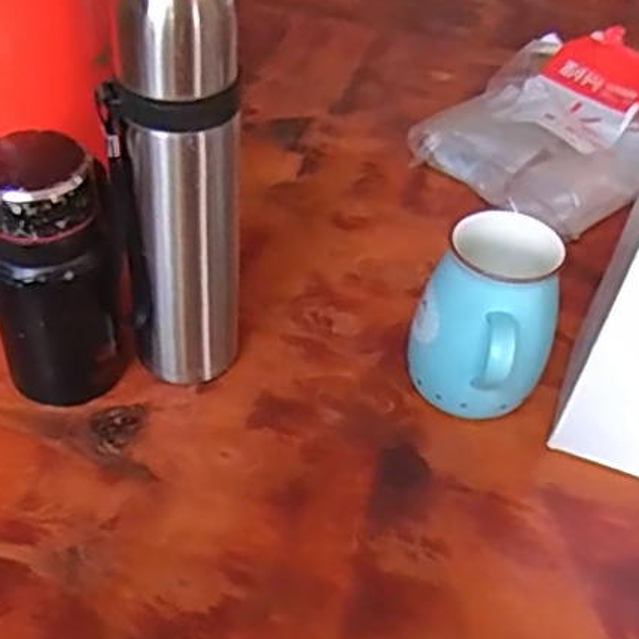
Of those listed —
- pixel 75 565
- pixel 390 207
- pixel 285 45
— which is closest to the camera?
pixel 75 565

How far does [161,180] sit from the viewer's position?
0.46m

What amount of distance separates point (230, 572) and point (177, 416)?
0.11m

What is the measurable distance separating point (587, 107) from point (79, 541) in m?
0.56

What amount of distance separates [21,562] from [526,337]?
30.7cm

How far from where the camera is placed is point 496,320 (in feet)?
1.62

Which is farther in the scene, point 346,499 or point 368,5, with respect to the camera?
point 368,5

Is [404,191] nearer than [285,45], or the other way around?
[404,191]

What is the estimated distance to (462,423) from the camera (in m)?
0.55

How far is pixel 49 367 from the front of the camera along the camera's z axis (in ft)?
1.70

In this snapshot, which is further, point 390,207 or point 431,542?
point 390,207

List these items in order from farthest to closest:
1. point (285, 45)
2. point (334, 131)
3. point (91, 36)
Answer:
point (285, 45) > point (334, 131) > point (91, 36)

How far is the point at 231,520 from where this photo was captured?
48.2 centimetres

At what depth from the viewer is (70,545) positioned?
0.46 metres

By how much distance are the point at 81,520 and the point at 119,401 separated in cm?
8.8

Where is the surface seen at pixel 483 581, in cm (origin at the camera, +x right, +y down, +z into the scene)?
(8.9, 14.3, 46.9)

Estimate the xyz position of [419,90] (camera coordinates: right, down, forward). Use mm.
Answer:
(92, -213, 836)

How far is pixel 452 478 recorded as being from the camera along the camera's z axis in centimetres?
51.6

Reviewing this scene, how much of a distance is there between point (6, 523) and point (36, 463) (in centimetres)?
4.3

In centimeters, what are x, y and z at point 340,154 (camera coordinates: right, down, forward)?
(1.7, -14.1, 76.3)

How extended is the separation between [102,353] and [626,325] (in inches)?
11.82

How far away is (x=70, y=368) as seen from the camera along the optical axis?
20.69 inches

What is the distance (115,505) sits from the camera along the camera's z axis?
48.4 centimetres
